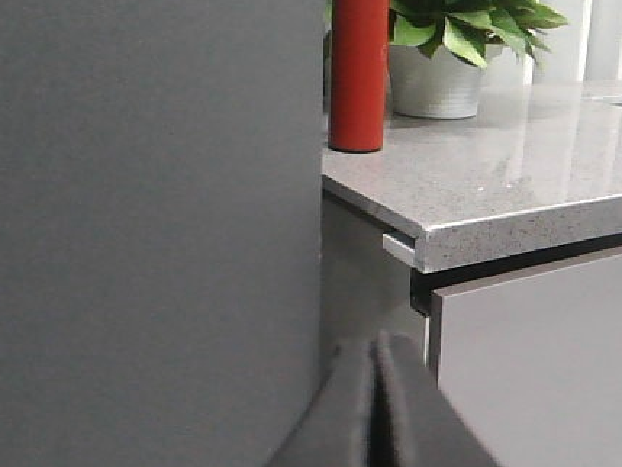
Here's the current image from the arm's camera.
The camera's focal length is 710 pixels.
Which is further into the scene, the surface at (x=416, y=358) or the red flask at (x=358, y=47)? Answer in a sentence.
The red flask at (x=358, y=47) is further.
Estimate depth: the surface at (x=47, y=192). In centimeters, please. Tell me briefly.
Estimated at 38.3 centimetres.
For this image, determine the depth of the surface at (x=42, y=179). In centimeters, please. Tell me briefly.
Approximately 38.0 centimetres.
